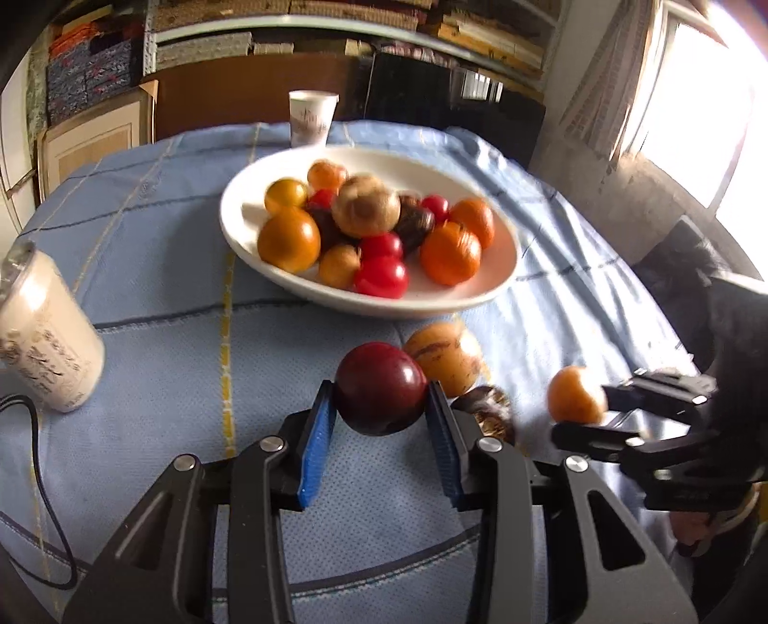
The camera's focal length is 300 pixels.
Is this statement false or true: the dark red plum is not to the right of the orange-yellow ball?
True

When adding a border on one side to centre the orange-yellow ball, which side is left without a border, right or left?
Left

